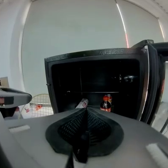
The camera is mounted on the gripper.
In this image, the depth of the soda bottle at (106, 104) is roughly 33 centimetres.
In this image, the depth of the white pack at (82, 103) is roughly 48 centimetres.
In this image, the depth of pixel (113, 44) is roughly 76 centimetres.
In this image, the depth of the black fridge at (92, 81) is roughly 51 centimetres.
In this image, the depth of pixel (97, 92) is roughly 52 centimetres.
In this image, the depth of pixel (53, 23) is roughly 63 centimetres.
